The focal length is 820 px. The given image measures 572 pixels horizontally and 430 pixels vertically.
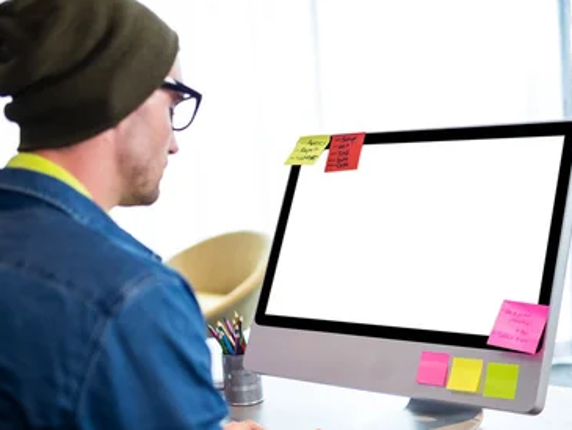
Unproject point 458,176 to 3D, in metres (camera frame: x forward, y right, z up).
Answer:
(1.31, 0.28, 0.06)

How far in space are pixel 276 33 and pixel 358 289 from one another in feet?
11.0

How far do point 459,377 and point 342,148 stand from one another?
1.54 feet

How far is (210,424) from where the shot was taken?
813mm

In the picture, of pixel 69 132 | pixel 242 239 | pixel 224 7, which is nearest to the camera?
pixel 69 132

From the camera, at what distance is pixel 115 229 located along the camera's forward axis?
0.96 m

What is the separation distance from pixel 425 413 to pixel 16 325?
0.84 meters

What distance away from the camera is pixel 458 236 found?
1279 millimetres

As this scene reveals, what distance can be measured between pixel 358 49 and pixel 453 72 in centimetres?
53

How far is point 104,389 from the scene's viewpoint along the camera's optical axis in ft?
2.42

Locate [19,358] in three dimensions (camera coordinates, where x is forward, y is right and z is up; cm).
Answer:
(75, -24, -13)

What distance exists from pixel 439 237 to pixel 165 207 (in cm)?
372

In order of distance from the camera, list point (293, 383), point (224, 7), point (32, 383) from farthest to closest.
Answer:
point (224, 7) → point (293, 383) → point (32, 383)

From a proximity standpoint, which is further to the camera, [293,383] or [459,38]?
[459,38]

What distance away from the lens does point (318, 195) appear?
57.6 inches

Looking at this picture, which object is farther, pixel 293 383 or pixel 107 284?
pixel 293 383

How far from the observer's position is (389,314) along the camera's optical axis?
4.34ft

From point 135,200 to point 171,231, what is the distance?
12.5 feet

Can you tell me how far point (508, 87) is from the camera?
401 cm

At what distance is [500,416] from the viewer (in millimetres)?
1378

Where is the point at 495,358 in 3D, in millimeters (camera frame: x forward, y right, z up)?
(1195, 310, -212)

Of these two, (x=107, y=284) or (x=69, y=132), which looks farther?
(x=69, y=132)

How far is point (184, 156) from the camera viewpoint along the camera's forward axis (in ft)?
15.7
